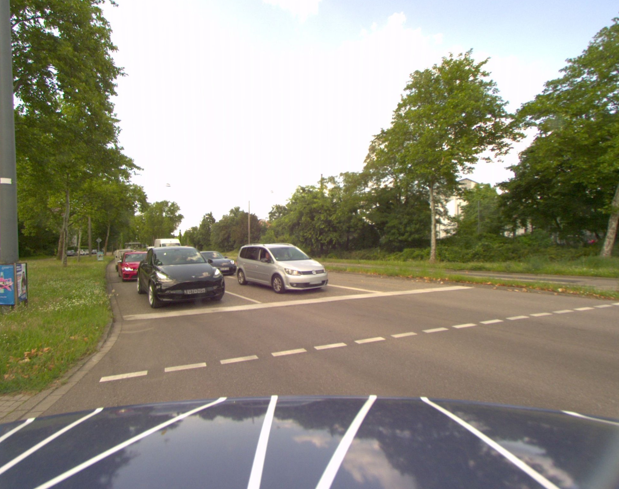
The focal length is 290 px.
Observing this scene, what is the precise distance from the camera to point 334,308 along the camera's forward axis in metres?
7.69

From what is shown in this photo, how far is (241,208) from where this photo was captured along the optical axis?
7160 cm

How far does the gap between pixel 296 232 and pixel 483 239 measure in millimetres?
18319

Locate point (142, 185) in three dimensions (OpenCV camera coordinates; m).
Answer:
(-21.99, -7.74, 35.88)

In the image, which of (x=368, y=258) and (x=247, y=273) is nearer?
(x=247, y=273)

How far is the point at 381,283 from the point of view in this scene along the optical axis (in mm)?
12391

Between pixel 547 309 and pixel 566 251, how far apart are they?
65.1 ft

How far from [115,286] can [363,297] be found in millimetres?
11212

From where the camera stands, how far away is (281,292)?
9.04 meters

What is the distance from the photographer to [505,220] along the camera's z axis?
94.3 ft

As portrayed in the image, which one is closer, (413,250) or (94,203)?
(413,250)

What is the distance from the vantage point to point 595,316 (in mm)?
7003

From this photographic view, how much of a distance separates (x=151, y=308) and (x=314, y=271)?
4846mm

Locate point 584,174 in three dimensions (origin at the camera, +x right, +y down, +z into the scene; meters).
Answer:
(15.32, -3.90, 18.59)

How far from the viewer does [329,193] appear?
103ft

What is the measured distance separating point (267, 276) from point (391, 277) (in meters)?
6.14

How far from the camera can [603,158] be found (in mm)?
16807

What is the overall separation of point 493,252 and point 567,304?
17.6 m

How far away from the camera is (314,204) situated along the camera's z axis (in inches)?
1245

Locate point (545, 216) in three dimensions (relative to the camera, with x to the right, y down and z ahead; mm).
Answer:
(22031, -2664, 30730)

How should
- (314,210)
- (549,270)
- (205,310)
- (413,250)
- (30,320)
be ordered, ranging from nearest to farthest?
1. (30,320)
2. (205,310)
3. (549,270)
4. (413,250)
5. (314,210)

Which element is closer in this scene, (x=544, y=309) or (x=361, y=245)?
(x=544, y=309)

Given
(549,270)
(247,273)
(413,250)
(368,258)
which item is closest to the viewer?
(247,273)
